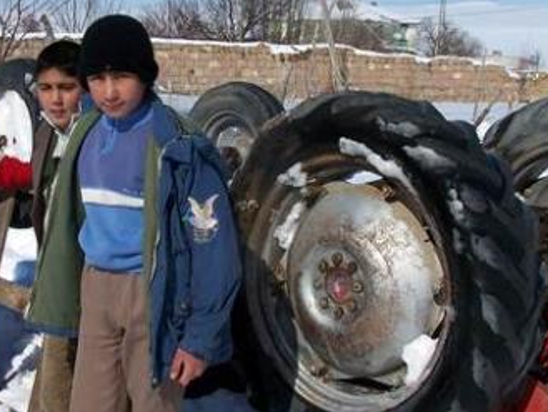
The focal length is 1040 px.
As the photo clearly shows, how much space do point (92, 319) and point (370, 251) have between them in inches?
36.8

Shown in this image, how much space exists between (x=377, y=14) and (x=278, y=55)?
51153 millimetres

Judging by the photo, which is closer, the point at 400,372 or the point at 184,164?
the point at 184,164

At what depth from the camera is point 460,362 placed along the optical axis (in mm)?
3097

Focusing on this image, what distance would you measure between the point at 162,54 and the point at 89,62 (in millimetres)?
26041

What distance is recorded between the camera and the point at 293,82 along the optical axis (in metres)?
27.1

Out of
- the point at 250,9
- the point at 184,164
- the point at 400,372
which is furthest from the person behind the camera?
the point at 250,9

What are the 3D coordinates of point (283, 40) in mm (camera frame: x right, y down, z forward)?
(354, -5856, 36892)

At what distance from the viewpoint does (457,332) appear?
10.2ft

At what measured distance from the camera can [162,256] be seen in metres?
2.91

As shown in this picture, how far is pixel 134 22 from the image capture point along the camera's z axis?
2.97m

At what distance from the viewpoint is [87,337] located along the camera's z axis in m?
3.16

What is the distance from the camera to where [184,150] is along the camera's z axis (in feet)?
9.66

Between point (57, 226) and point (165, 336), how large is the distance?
1.85 feet

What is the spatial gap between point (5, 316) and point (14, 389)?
0.59 metres

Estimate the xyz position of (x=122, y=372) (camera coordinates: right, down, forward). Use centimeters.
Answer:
(-46, 51, 318)

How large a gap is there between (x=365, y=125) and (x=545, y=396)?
0.99 meters

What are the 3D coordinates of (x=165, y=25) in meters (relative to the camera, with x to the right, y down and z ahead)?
(-3.97, -6.60, 37.96)

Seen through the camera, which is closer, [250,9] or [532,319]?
[532,319]

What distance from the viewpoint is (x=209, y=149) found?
3018 millimetres

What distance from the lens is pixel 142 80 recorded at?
300 cm

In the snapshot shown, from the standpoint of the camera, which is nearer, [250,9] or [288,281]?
[288,281]

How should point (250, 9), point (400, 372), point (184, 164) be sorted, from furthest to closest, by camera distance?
point (250, 9)
point (400, 372)
point (184, 164)
